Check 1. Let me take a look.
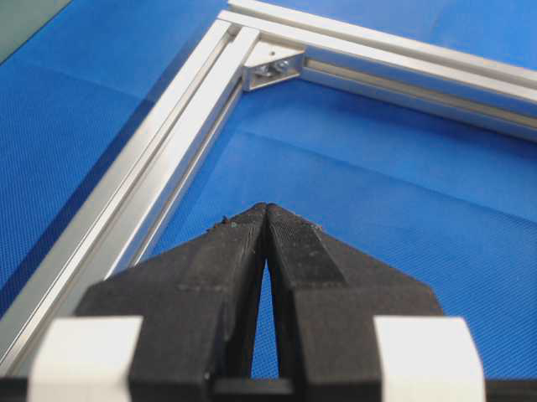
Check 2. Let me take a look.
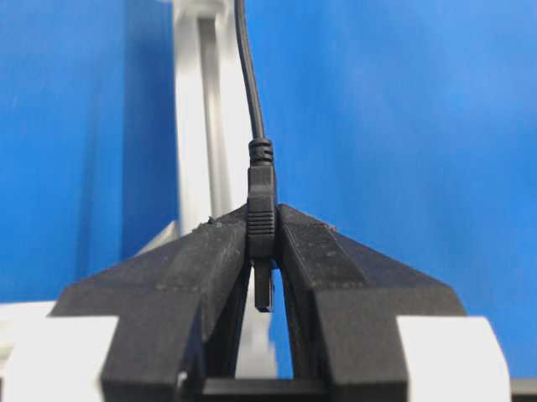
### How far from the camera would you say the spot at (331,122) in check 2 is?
About 265 millimeters.

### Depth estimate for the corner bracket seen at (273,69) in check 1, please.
About 332 millimeters.

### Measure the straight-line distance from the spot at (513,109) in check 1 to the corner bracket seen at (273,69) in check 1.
About 145 millimeters.

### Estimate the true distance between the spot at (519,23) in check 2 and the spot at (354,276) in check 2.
About 307 millimeters.

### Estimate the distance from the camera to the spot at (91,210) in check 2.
About 221 millimeters.

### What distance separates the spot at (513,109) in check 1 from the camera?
About 313 millimeters.

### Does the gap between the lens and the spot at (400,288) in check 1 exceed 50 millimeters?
Yes.

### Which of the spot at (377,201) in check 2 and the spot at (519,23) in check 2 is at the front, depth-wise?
The spot at (377,201) in check 2.

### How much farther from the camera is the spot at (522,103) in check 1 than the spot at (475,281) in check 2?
68 millimeters.

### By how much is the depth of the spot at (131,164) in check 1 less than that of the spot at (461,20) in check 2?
52 millimeters.

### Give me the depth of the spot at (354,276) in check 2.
About 82 millimeters.

